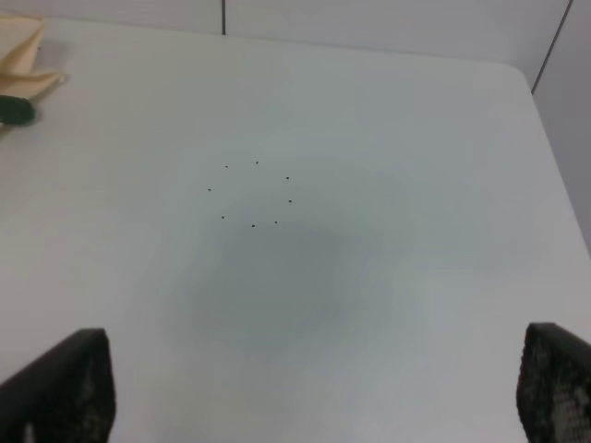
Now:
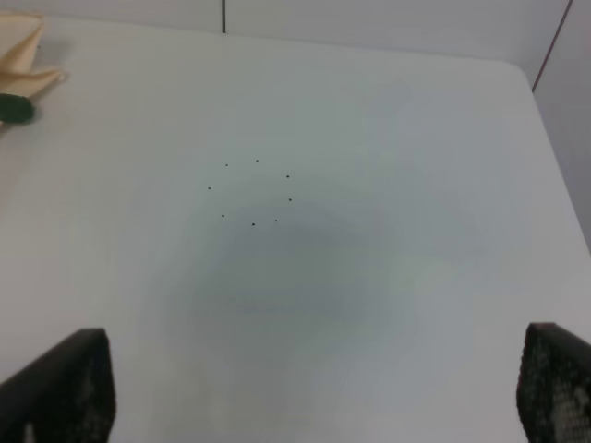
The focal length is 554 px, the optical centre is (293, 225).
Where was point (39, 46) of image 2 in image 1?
[39, 48]
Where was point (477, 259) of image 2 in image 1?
[477, 260]
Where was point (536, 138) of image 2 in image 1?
[536, 139]
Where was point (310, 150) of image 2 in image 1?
[310, 152]
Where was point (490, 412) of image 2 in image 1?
[490, 412]
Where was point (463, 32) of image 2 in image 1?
[462, 34]
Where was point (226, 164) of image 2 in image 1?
[226, 166]
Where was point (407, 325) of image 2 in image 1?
[407, 326]
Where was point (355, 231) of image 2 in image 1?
[354, 232]
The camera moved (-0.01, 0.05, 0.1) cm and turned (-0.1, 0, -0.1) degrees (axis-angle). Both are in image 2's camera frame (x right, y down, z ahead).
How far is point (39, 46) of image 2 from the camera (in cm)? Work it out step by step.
Same point in image 1: (39, 48)
Lens distortion: small
Corrected for the turn = (39, 48) rotated by (0.1, 0, 0.1) degrees = (39, 46)
Disparity in x = 39 - 39 = 0 px, too small to triangulate
Depth ≈ 67.0 cm
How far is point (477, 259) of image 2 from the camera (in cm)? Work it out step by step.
Same point in image 1: (477, 260)
Lens distortion: small
Corrected for the turn = (477, 260) rotated by (0.1, 0, 0.1) degrees = (477, 259)
Disparity in x = 477 - 477 = 0 px, too small to triangulate
Depth ≈ 46.0 cm
